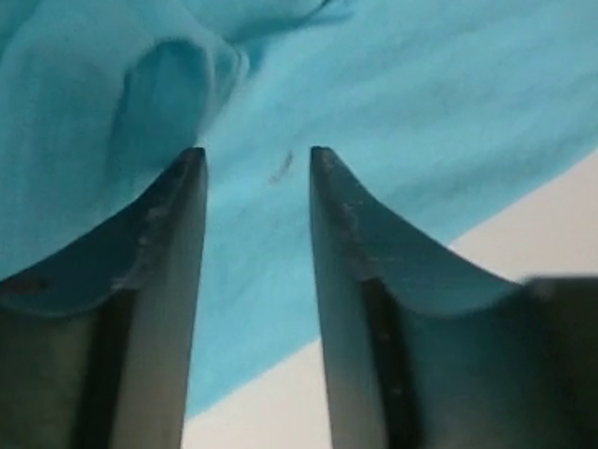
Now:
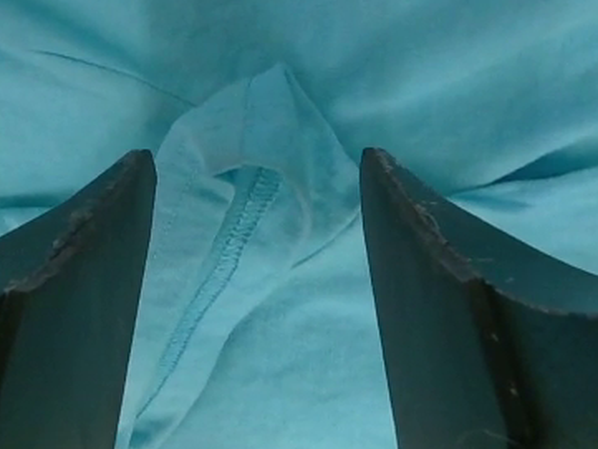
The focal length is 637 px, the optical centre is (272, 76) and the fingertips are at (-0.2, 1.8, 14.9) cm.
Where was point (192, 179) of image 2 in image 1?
[68, 99]
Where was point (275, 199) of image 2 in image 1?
[159, 90]
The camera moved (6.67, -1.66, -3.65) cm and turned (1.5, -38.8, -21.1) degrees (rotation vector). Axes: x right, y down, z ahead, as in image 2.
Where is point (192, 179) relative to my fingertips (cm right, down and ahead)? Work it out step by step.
Same point in image 1: (68, 99)
Lens distortion: small
Corrected for the turn = (68, 99) rotated by (-1.5, 38.8, 21.1) degrees = (509, 123)
Parallax in x = 509 - 192 = 317 px
Pixels from centre = 509 - 272 = 237 px
Depth = (focal length * move right - pixels from centre * move ahead) / parallax = (637 * 6.67 - 237 * (-3.65)) / 317 = (4248.79 - (-865.05)) / 317 = 5113.84 / 317 = 16.1 cm
Right of the camera = (x - centre x) * depth / focal length = (192 - 272) * 16.1 / 637 = -2.0 cm
Down from the camera = (y - centre y) * depth / focal length = (179 - 76) * 16.1 / 637 = 2.6 cm
From the fingertips = (right, down, depth) - fingertips = (-2.0, 2.6, 16.1) - (-0.2, 1.8, 14.9) = (-1.8, 0.8, 1.2) cm
Is that point where the fingertips would close? maybe
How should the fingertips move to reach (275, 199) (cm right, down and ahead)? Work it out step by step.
Same point in image 1: (159, 90)
Lens distortion: small
Corrected for the turn = (159, 90) rotated by (-1.5, 38.8, 21.1) degrees = (609, 151)
Parallax in x = 609 - 275 = 334 px
Pixels from centre = 609 - 272 = 337 px
Depth = (focal length * move right - pixels from centre * move ahead) / parallax = (637 * 6.67 - 337 * (-3.65)) / 334 = (4248.79 - (-1230.05)) / 334 = 5478.84 / 334 = 16.4 cm
Right of the camera = (x - centre x) * depth / focal length = (275 - 272) * 16.4 / 637 = 0.1 cm
Down from the camera = (y - centre y) * depth / focal length = (199 - 76) * 16.4 / 637 = 3.2 cm
From the fingertips = (right, down, depth) - fingertips = (0.1, 3.2, 16.4) - (-0.2, 1.8, 14.9) = (0.3, 1.4, 1.5) cm
Is that point where the fingertips would close? no
